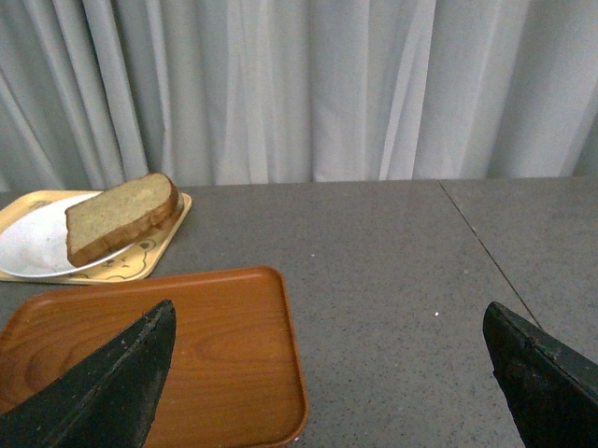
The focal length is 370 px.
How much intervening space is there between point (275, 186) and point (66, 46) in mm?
385

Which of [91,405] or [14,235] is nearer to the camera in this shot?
[91,405]

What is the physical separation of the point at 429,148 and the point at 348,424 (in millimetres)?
497

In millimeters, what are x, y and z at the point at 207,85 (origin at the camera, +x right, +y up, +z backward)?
(-146, 229, -594)

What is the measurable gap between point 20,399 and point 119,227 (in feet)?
0.686

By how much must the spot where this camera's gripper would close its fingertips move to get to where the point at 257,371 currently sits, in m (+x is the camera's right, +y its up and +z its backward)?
(-0.048, -0.117, -0.259)

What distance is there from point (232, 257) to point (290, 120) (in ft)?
0.894

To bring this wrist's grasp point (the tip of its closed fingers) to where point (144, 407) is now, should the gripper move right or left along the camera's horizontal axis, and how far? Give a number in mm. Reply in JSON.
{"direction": "left", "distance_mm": 43}

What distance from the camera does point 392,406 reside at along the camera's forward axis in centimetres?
33.1

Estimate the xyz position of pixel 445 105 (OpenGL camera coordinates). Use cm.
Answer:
(23.9, 20.2, -60.7)

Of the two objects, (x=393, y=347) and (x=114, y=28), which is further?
(x=114, y=28)

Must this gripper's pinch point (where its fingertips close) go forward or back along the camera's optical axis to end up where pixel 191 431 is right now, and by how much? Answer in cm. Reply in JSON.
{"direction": "forward", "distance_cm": 21.2}

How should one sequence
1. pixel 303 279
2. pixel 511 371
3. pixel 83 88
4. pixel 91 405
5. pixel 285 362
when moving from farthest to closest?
pixel 83 88
pixel 303 279
pixel 285 362
pixel 511 371
pixel 91 405

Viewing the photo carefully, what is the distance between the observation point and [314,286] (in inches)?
18.16

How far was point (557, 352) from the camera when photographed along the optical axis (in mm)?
77

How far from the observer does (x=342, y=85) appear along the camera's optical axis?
22.72 inches

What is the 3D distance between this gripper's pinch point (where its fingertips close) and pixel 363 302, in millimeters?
349

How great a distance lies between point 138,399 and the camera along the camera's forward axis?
0.264 ft

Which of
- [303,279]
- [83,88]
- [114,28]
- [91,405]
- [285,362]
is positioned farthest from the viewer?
[83,88]

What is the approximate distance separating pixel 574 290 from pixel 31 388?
60.4cm

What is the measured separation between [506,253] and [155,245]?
49.6 centimetres

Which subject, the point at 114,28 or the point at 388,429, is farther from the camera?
the point at 114,28

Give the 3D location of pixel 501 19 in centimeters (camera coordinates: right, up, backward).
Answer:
(30.2, 31.3, -55.0)

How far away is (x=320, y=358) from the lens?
0.372 metres

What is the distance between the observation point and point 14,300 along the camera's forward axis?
451mm

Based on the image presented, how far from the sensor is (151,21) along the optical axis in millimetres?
533

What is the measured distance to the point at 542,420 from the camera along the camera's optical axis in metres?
0.078
